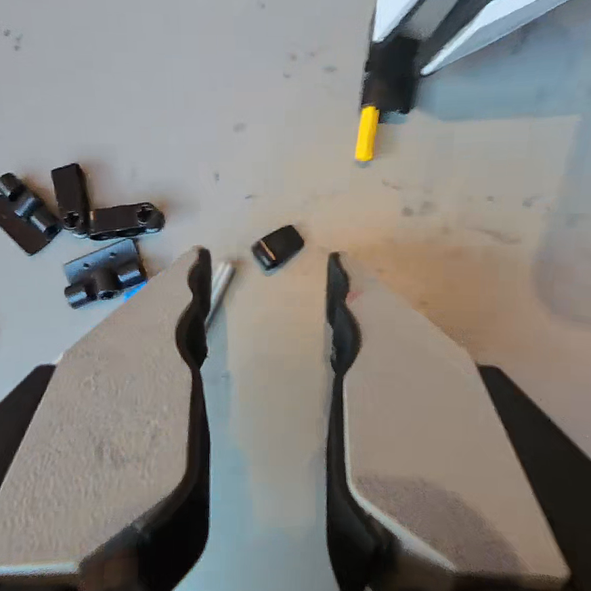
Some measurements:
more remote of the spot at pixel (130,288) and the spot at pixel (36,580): spot at pixel (130,288)
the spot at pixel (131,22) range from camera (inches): 7.2
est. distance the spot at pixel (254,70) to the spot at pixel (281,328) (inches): 3.3
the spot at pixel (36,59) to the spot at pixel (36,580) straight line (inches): 6.9
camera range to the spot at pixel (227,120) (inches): 6.9
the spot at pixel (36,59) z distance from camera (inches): 7.2
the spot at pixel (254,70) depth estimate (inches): 7.0
